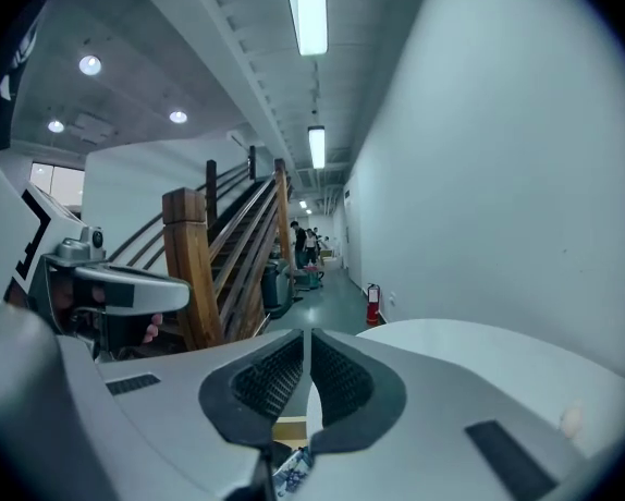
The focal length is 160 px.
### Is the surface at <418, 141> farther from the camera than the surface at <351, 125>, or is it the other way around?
surface at <351, 125>

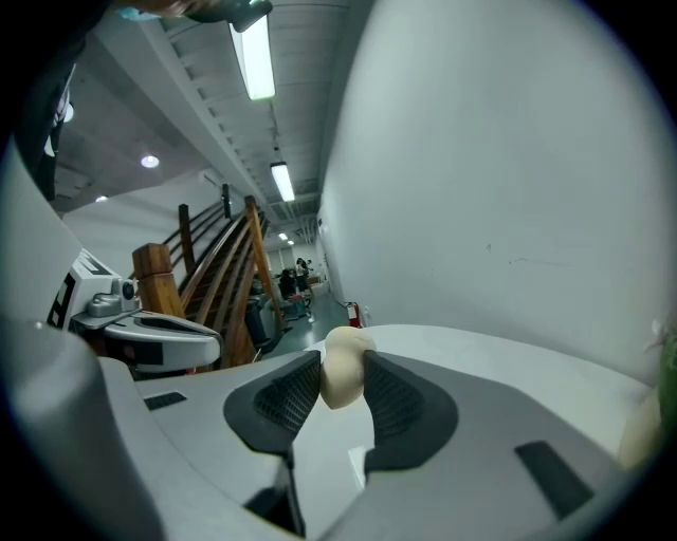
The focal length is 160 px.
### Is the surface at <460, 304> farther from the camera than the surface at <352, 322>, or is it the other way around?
surface at <352, 322>

